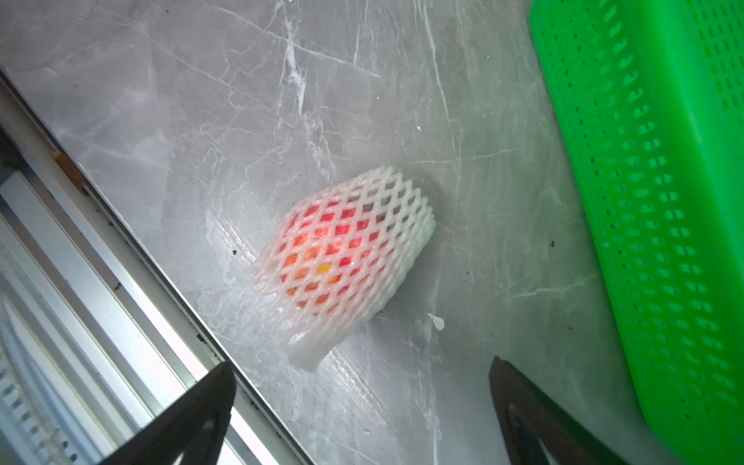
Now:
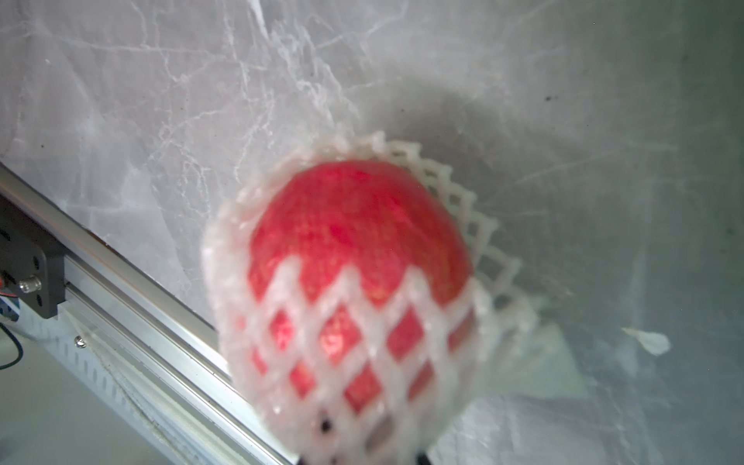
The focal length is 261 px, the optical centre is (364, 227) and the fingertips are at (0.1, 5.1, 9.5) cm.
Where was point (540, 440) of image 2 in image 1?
[383, 378]
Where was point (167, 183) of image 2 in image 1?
[186, 155]
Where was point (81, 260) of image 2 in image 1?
[34, 176]
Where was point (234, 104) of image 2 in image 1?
[265, 134]
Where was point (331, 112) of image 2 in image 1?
[320, 162]
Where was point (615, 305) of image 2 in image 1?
[426, 299]
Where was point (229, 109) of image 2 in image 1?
[260, 135]
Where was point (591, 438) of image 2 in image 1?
[405, 381]
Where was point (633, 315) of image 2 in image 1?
[432, 306]
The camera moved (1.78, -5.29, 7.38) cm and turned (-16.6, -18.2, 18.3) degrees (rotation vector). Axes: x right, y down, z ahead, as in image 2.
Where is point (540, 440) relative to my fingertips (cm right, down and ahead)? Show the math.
Same point in image 1: (383, 378)
Lens distortion: small
Corrected for the turn = (383, 378) rotated by (16.6, 18.2, -18.3) degrees = (499, 274)
Disparity in y = 274 − 440 = -166 px
Pixels from centre = 274 − 227 = 47 px
Depth = (focal length × move down − pixels from centre × move ahead) ÷ disparity = (261 × (-5.29) − 47 × 7.38) ÷ (-166) = (-1380.69 − 346.86) ÷ (-166) = -1727.55 ÷ (-166) = 10.4 cm
Right of the camera ≈ 7.1 cm
Down from the camera ≈ 7.9 cm
From the fingertips = (right, down, depth) − fingertips = (7.1, 7.9, 10.4) − (0.1, 5.1, 9.5) = (7.0, 2.8, 0.9) cm
Between the fingers? no
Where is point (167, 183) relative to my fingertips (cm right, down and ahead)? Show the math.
Same point in image 1: (186, 155)
Lens distortion: small
Corrected for the turn = (186, 155) rotated by (16.6, 18.2, -18.3) degrees = (255, 131)
Disparity in x = 255 − 167 = 88 px
Pixels from centre = 255 − 364 = -109 px
Depth = (focal length × move right − pixels from centre × move ahead) ÷ disparity = (261 × 1.78 − (-109) × 7.38) ÷ 88 = (464.58 − (-804.42)) ÷ 88 = 1269 ÷ 88 = 14.4 cm
Right of the camera ≈ -10.9 cm
Down from the camera ≈ -2.2 cm
From the fingertips = (right, down, depth) − fingertips = (-10.9, -2.2, 14.4) − (0.1, 5.1, 9.5) = (-11.0, -7.3, 4.9) cm
Between the fingers? no
